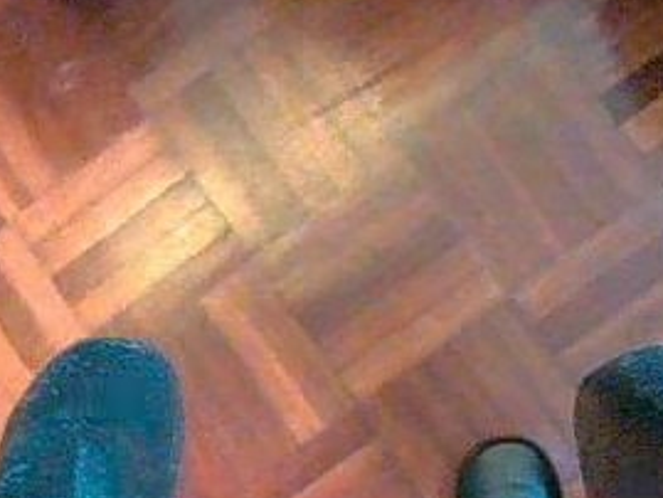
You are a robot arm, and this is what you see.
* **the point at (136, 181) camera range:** 70 centimetres
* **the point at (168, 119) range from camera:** 70 centimetres
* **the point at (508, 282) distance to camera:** 66 centimetres
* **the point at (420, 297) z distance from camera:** 67 centimetres
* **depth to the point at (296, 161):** 69 centimetres
